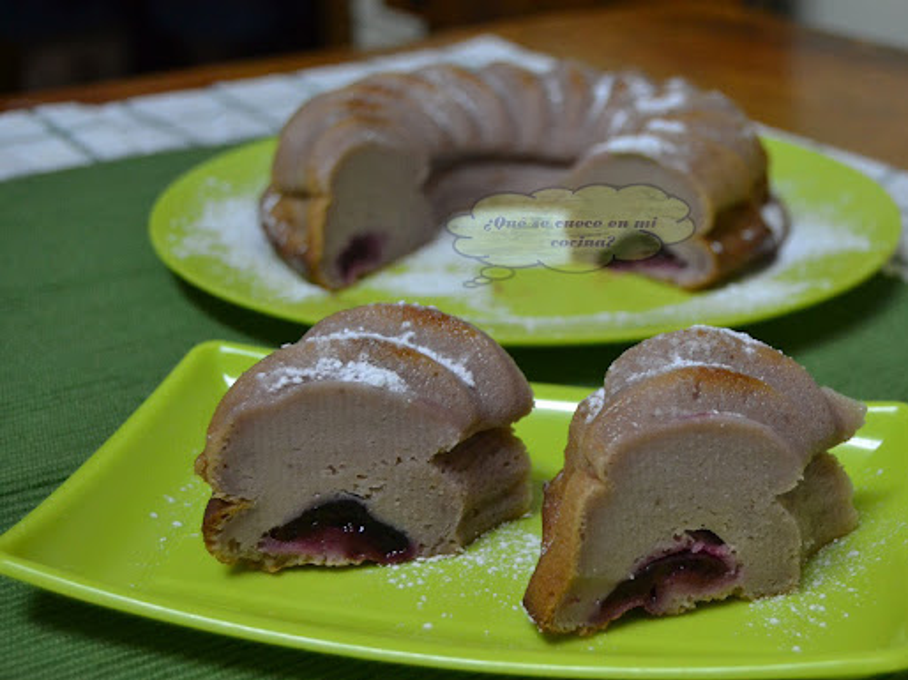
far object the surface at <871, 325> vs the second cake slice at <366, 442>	the surface at <871, 325>
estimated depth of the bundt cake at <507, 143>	78.1 centimetres
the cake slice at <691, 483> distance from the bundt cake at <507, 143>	30.8 centimetres
